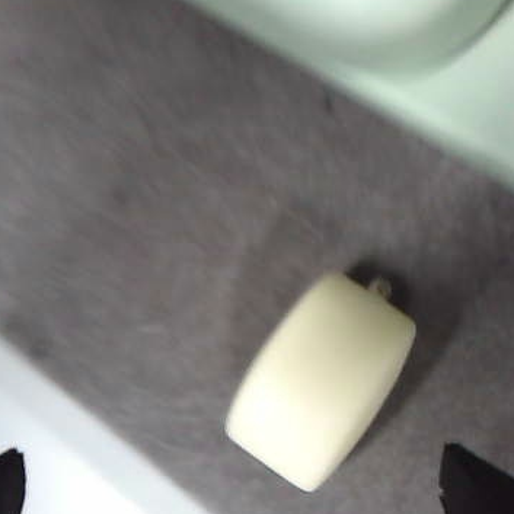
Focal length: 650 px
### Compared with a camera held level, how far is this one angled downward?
73 degrees.

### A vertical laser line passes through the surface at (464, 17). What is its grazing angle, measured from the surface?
5 degrees.

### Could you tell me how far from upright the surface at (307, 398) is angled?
87 degrees.

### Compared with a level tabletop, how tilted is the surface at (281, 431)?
18 degrees.

